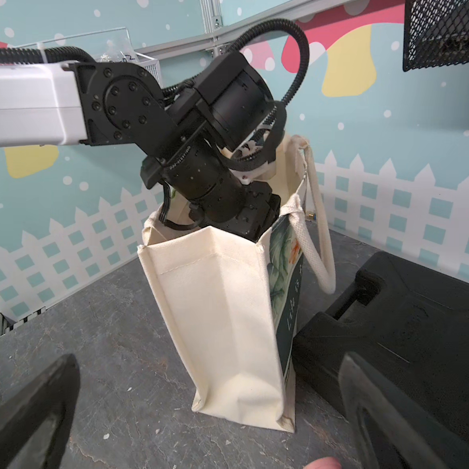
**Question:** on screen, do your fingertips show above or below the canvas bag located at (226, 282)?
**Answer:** below

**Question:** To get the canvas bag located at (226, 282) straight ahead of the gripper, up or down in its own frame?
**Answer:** down

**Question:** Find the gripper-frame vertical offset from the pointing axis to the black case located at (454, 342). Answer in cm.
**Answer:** 16.0 down

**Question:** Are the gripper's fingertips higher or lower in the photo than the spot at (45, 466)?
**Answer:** higher

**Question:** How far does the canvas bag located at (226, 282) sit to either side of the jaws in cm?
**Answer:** 1.3 to the right

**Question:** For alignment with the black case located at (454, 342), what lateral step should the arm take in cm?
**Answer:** 27.4 to the right

